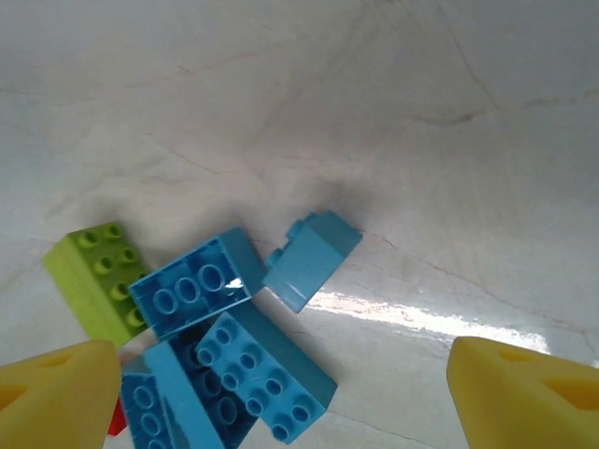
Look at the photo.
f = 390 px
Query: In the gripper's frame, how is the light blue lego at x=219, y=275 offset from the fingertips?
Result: 2.9 centimetres to the left; 3.6 centimetres down; 8.4 centimetres forward
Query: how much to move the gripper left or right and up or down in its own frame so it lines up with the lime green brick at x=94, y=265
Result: 9.6 centimetres to the left; 4.1 centimetres down
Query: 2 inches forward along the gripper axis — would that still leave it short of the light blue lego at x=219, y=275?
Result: yes
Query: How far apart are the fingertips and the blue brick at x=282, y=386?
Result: 8.9 centimetres
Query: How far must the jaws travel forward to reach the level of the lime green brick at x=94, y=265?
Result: 9.9 centimetres
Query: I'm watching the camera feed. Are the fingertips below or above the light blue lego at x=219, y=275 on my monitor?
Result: below
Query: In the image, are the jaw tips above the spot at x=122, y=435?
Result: yes
